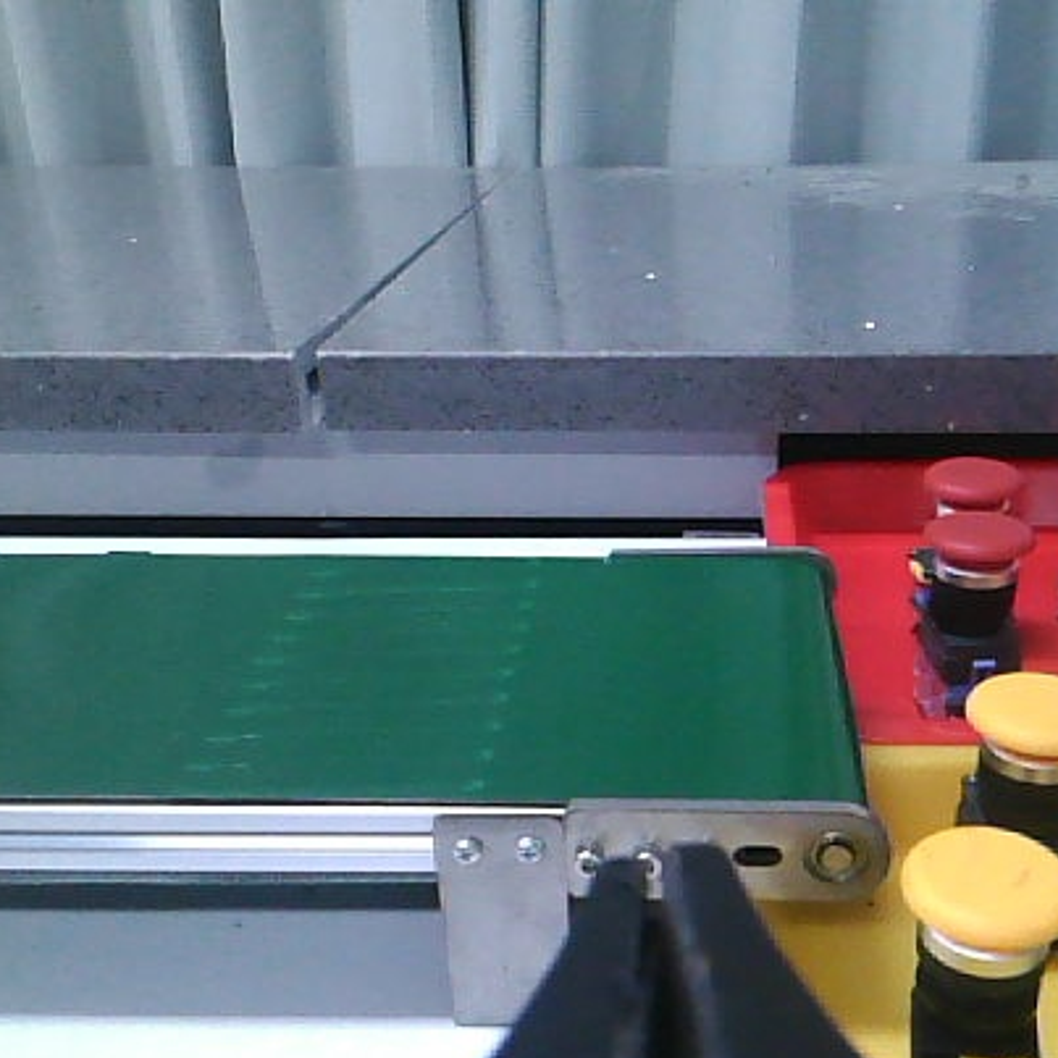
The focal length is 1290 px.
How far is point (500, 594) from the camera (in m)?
0.435
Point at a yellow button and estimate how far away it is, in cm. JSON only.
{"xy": [985, 886], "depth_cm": 28.4}
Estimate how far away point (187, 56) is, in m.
1.149
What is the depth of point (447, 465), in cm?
63.6
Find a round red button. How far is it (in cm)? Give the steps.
Location: (972, 539)
Opposite edges: (925, 542), (1033, 542)
Size in the image = 1033 - 925 = 108 px
True size ≈ 3.6 cm
Depth = focal length * true size / size in the image = 1290 * 3.6 / 108 = 43.0 cm
